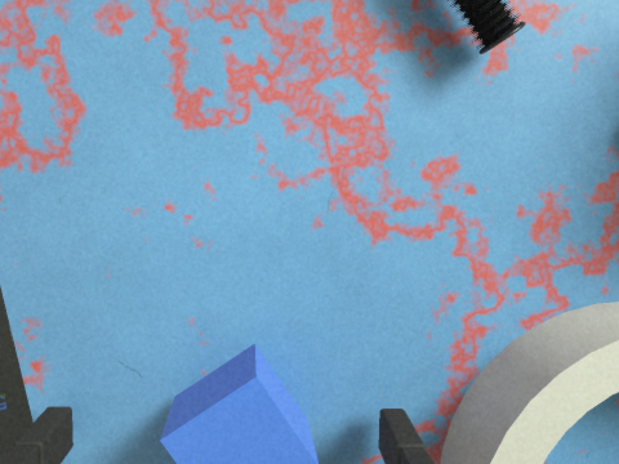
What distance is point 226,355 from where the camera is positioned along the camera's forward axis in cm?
14.7

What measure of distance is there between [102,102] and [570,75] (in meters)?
0.12

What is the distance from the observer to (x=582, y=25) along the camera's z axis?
149mm

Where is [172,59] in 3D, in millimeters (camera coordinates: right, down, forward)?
(-34, -42, 139)

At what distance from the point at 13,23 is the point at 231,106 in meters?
0.06

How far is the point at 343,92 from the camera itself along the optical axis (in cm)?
14.4

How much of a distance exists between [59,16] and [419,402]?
5.26 inches

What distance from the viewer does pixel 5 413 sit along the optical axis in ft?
2.67

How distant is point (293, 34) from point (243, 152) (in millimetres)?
32

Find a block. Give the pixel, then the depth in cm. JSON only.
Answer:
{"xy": [239, 418], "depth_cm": 12.3}

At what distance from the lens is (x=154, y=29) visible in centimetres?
13.8

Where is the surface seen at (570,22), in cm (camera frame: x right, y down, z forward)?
(6.5, -5.3, 14.9)

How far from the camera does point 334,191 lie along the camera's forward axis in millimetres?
146

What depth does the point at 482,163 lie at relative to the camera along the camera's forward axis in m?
0.15

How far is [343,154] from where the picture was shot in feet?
0.48
